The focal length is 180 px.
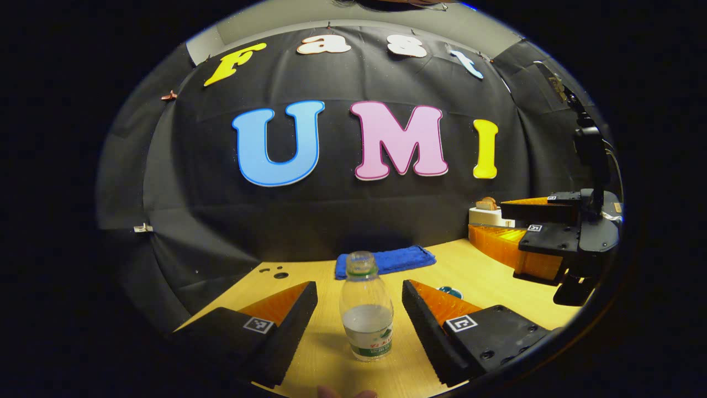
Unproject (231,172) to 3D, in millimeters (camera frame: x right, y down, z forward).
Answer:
(-448, -120, 508)

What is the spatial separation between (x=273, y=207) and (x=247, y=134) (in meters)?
0.309

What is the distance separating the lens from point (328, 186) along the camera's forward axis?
1.875 ft

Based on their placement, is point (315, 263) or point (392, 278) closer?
point (392, 278)

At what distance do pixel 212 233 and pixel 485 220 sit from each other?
112.5 centimetres

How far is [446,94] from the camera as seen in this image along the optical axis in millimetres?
549

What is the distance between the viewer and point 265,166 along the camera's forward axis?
51.6cm

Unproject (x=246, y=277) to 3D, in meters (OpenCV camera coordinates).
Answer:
(-0.407, 0.309, 0.506)

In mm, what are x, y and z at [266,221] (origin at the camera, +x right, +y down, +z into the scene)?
(-325, 76, 576)

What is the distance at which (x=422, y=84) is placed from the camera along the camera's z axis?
1.751ft

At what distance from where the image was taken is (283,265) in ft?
2.059

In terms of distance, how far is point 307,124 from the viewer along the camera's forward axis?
51.2 centimetres

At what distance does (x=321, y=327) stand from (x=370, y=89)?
31.77 inches

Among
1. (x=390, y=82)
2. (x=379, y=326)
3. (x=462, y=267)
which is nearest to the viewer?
(x=379, y=326)

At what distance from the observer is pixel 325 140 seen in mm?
539

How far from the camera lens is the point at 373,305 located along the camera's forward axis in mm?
163

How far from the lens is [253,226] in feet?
1.883

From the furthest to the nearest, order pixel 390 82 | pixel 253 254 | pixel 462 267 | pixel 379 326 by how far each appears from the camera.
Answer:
1. pixel 253 254
2. pixel 390 82
3. pixel 462 267
4. pixel 379 326

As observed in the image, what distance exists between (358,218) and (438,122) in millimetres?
509

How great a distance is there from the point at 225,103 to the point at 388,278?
941 mm

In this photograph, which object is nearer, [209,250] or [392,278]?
[392,278]

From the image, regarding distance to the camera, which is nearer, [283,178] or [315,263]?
[283,178]

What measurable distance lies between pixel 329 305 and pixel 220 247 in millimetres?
556
